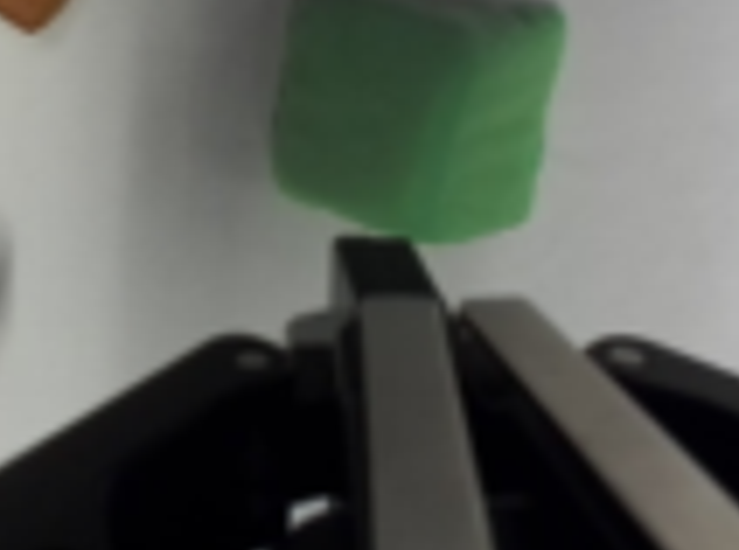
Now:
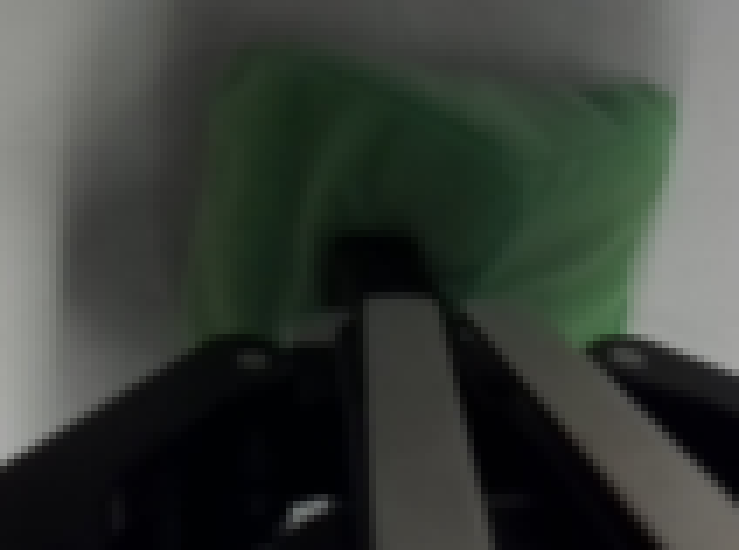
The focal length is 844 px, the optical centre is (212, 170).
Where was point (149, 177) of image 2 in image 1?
[253, 71]
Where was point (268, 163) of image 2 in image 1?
[327, 62]
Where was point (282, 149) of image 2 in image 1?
[335, 54]
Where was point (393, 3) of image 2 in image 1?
out of view
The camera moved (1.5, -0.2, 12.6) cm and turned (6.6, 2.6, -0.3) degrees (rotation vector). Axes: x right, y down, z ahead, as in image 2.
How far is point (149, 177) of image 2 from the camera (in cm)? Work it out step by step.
Match in image 1: (253, 71)
Lens distortion: small
With the camera's turn undone = (253, 71) rotated by (-6.6, -2.6, 0.3) degrees = (215, 169)
Shift in x = 215 - 149 = 66 px
Pixels from centre = 215 - 212 = 3 px
Depth = (focal length × move right - pixels from centre × move ahead) / shift = (844 × 1.5 - 3 × 12.6) / 66 = (1266 - 37.8) / 66 = 1228.2 / 66 = 18.6 cm
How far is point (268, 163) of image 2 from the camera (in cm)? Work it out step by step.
Match in image 1: (327, 62)
Lens distortion: small
With the camera's turn undone = (327, 62) rotated by (-6.6, -2.6, 0.3) degrees = (288, 161)
Shift in x = 288 - 268 = 20 px
Pixels from centre = 288 - 212 = 76 px
Depth = (focal length × move right - pixels from centre × move ahead) / shift = (844 × 1.5 - 76 × 12.6) / 20 = (1266 - 957.6) / 20 = 308.4 / 20 = 15.4 cm
